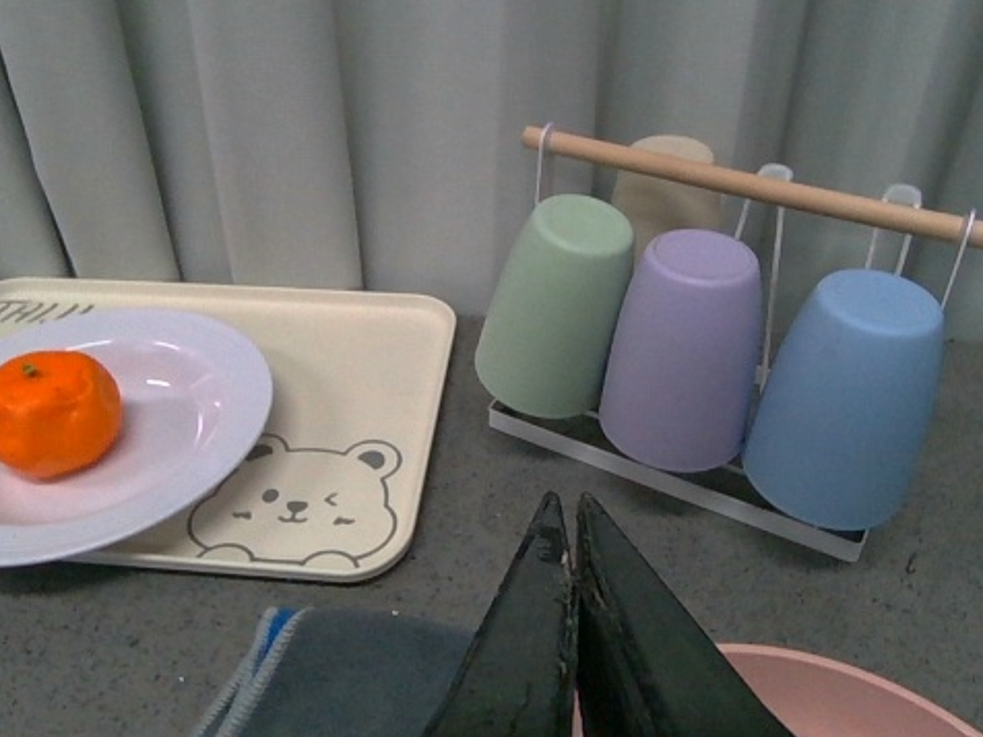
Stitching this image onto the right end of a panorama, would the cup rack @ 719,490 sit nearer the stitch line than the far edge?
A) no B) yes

A

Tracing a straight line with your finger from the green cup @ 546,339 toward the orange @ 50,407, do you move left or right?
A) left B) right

A

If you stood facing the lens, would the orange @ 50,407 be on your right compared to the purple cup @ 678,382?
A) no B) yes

B

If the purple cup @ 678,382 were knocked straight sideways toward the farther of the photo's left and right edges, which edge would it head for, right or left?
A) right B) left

B

